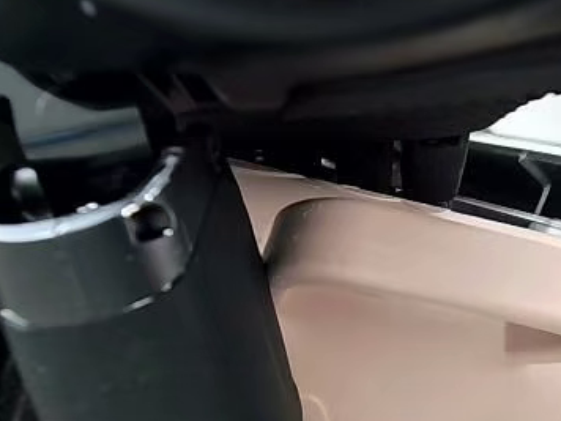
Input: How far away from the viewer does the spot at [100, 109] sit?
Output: 64 mm.
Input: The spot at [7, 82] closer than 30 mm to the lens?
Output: No.
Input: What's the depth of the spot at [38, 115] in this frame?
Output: 64 mm.
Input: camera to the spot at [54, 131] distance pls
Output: 64 mm.
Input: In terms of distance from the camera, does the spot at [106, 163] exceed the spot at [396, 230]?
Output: No.
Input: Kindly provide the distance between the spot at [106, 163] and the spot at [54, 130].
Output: 7 mm.
